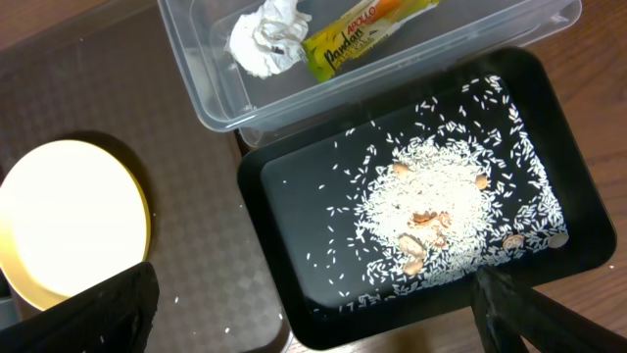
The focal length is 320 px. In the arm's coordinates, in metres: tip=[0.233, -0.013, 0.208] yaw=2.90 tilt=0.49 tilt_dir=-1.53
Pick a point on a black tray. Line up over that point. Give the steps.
Black tray: at (323, 332)
Spot straight below the gripper: (343, 219)
Error right in the image ≈ -0.018 m
Error up in the image ≈ -0.104 m
Image right, in the arm's axes = (cos(yaw), sin(yaw)) = (cos(2.90), sin(2.90)) = (-0.971, 0.239)
Image up, in the arm's axes = (-sin(yaw), cos(yaw)) = (-0.239, -0.971)
Move = error right * image right + error up * image up = -0.018 * (-0.971, 0.239) + (-0.104) * (-0.239, -0.971) = (0.042, 0.097) m
Target = tip + move = (0.233, -0.013) + (0.042, 0.097) = (0.275, 0.084) m
Length of the move = sqrt(0.042^2 + 0.097^2) = 0.106 m
Lined up before the move (within 0.02 m)? 0.106 >= 0.02, so no
